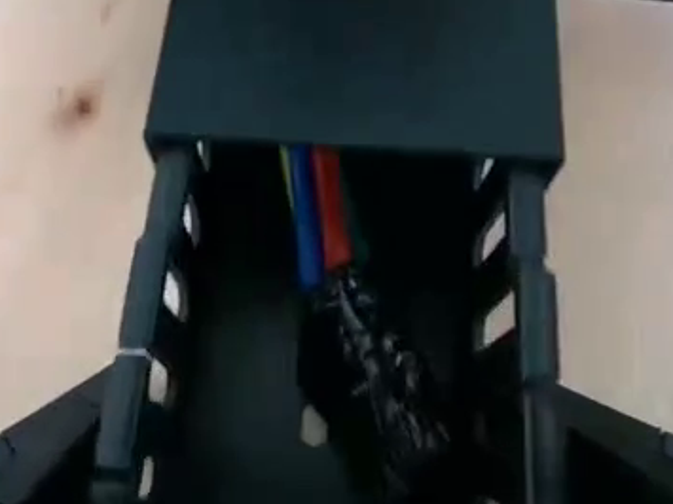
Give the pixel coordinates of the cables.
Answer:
(313, 216)

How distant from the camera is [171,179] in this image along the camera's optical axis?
0.289 ft

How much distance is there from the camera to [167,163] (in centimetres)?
8.9

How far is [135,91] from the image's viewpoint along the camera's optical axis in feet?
0.459

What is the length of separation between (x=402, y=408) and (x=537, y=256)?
32mm

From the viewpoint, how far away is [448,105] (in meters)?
0.092

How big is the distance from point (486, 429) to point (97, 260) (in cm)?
8.2

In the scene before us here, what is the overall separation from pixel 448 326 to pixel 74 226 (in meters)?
0.079

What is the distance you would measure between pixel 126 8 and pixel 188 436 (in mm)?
106

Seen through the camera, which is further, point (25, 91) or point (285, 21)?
point (25, 91)

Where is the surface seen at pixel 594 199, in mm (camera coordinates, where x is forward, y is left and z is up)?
(136, -53, 11)

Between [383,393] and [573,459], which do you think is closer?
[573,459]

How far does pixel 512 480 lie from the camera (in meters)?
0.085

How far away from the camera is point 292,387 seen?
0.358 ft

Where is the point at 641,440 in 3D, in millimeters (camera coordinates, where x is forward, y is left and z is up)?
(77, -36, -23)

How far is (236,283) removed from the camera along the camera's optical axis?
0.371 ft

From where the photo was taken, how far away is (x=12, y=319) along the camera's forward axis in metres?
0.117

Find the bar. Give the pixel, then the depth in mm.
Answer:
[347, 46], 94 mm

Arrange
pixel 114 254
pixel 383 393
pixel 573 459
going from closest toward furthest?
pixel 573 459, pixel 383 393, pixel 114 254
